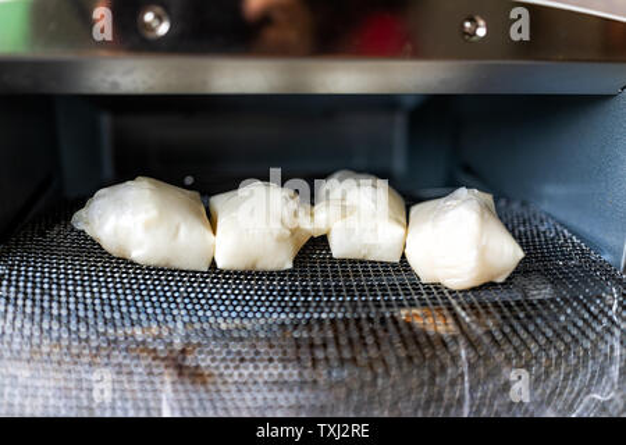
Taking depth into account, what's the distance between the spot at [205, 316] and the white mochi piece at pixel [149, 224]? 41 mm.
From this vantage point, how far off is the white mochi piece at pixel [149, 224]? 293 mm.
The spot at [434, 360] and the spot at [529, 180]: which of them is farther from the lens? The spot at [529, 180].
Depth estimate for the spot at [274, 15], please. 257 mm.
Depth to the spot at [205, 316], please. 280 mm.
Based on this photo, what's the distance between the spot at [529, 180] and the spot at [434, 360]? 137 mm.
